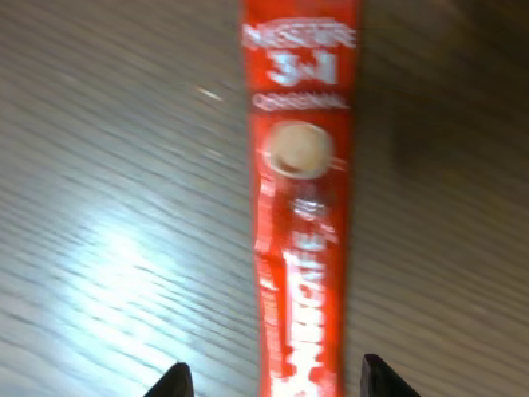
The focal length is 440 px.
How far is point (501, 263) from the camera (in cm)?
15.0
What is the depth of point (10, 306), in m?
0.158
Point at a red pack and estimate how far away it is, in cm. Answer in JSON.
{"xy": [299, 31], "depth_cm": 12.6}
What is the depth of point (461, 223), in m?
0.146
